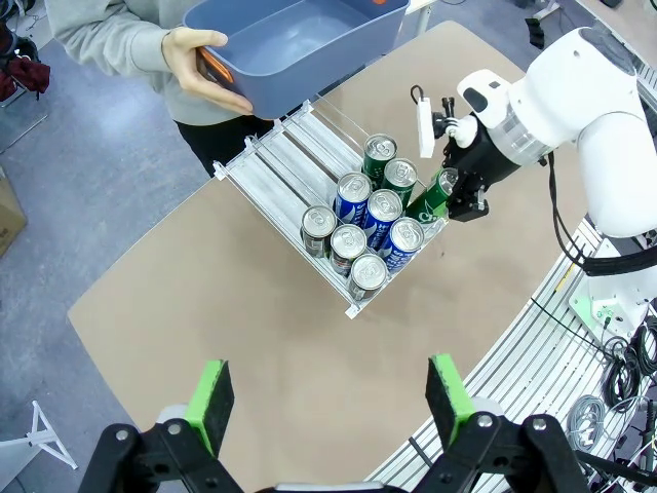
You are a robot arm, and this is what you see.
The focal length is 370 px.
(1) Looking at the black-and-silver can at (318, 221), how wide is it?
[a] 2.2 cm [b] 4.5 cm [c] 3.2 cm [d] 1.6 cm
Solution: [b] 4.5 cm
